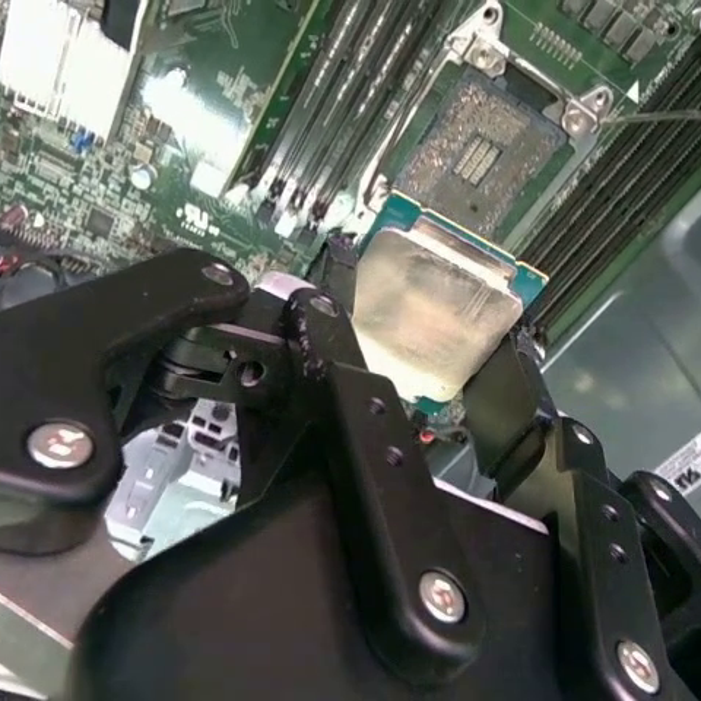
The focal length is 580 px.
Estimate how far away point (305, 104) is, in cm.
23.1
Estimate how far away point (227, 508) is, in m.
0.255
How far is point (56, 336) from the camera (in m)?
0.072
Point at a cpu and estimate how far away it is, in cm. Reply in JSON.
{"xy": [433, 311], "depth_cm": 14.4}
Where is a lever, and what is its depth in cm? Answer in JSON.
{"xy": [678, 113], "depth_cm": 22.9}
